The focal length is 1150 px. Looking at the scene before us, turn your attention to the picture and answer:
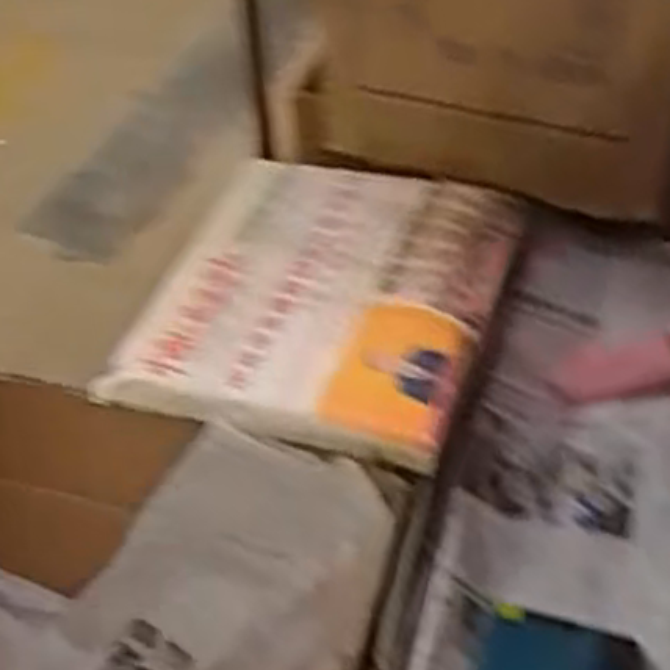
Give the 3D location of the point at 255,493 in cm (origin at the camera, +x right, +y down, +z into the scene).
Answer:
(-6.7, 13.5, 97.0)

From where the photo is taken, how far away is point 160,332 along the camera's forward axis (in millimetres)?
972

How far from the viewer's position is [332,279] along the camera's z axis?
3.363ft

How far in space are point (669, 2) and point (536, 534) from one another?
1.483 ft

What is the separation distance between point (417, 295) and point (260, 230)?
170mm

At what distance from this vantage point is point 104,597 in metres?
1.135

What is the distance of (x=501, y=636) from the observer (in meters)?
0.816

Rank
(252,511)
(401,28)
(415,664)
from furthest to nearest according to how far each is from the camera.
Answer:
1. (401,28)
2. (252,511)
3. (415,664)

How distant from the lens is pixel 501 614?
32.59 inches

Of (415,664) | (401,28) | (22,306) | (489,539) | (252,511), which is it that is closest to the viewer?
(415,664)

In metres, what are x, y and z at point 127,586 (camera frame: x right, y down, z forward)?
(-0.202, 0.245, 1.092)

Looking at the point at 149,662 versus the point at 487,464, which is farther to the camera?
the point at 149,662

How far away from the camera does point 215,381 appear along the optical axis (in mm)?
919

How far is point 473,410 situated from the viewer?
3.300 ft

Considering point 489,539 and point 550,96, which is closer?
point 489,539

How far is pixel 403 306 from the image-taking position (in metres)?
1.001

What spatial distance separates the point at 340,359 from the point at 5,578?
1.711 feet

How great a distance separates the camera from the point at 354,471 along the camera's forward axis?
0.927 meters

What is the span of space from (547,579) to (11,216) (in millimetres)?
1456

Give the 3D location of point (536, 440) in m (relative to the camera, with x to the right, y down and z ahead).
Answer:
(0.172, 0.092, 1.003)

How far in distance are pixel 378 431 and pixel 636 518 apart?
22.2 cm

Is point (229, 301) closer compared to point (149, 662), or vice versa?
point (229, 301)

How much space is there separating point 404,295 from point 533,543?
245 millimetres
